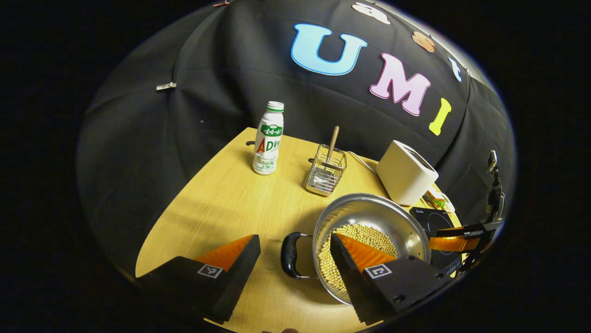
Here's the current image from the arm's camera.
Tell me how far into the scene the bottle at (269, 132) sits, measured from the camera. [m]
roughly 0.298 m
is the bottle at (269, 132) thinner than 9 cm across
yes
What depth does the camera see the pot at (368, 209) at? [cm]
roughly 29.4 cm
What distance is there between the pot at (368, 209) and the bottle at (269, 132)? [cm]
roughly 28.4 cm
